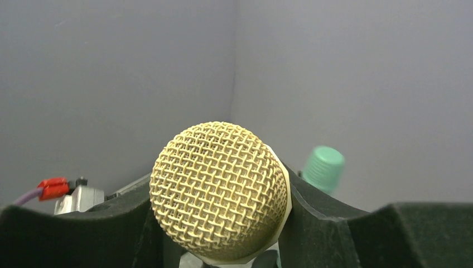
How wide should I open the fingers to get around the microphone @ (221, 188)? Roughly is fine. 5 cm, roughly.
